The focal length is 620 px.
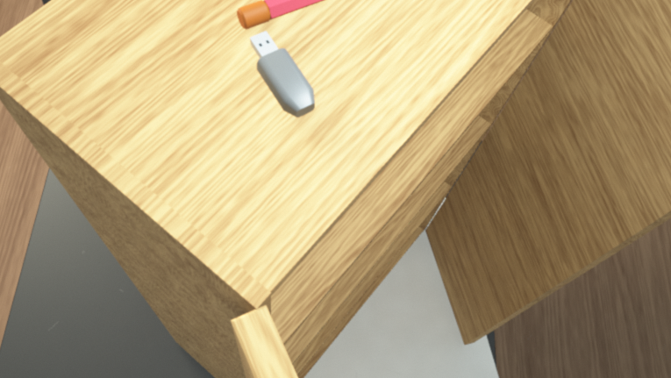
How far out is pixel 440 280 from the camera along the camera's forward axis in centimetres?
90.1

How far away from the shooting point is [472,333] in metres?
0.82

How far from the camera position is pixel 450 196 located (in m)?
0.80

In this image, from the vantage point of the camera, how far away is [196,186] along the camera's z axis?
0.809 feet

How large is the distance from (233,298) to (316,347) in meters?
0.46

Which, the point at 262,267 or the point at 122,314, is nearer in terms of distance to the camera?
the point at 262,267

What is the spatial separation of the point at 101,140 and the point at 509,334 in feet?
5.55

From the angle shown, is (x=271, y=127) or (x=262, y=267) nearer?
(x=262, y=267)

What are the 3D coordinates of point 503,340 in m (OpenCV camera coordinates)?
(0.474, 0.428, 1.769)

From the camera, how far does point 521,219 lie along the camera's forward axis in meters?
0.63

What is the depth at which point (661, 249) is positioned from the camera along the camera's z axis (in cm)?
193.4

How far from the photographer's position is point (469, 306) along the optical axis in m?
0.81

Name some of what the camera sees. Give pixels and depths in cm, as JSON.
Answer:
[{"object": "plug", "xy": [282, 76], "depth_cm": 26.0}]

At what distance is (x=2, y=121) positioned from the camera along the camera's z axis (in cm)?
190.0

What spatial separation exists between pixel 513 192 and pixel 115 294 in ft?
1.80

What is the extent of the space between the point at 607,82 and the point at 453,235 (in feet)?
1.28

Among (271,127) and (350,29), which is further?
(350,29)

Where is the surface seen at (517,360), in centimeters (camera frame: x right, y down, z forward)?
(50.5, 47.9, 174.9)
